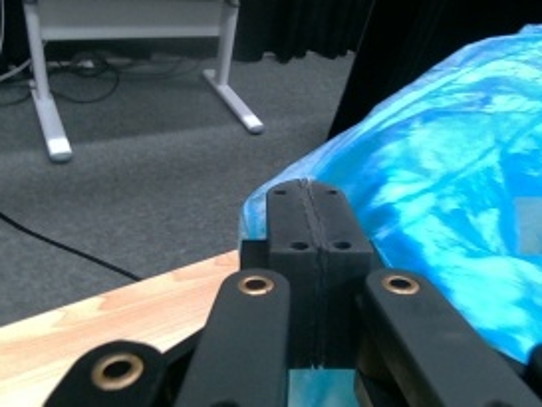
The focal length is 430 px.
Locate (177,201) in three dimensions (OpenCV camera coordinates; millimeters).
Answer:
(-301, -7, 1378)

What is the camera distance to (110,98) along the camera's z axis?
5.638ft

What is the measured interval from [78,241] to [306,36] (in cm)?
169.7

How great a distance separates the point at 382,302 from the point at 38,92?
5.761 feet

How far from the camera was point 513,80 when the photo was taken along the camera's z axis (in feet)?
0.56

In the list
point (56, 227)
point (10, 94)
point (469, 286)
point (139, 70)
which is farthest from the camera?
point (139, 70)

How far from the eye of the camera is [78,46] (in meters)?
1.84

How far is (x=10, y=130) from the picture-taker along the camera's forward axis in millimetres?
1450

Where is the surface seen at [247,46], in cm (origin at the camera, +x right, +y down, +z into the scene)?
(-12.5, -80.6, 218.6)

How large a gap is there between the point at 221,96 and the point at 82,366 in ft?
6.28

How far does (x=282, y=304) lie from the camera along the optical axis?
67 millimetres

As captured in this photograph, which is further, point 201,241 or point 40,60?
point 40,60

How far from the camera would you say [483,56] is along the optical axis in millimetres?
187

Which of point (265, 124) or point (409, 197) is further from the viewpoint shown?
point (265, 124)

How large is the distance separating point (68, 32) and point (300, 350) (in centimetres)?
172.2

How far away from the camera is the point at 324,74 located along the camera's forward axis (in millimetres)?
2347

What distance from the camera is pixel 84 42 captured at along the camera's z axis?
1.85 metres

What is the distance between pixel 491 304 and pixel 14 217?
1.34m

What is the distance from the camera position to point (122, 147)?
1512mm

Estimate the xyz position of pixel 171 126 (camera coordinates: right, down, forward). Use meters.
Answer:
(-0.390, -0.304, 1.670)

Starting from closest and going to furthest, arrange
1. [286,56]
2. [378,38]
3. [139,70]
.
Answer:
[378,38] → [139,70] → [286,56]

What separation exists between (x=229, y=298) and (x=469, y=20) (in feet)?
4.80

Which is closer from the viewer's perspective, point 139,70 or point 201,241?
point 201,241
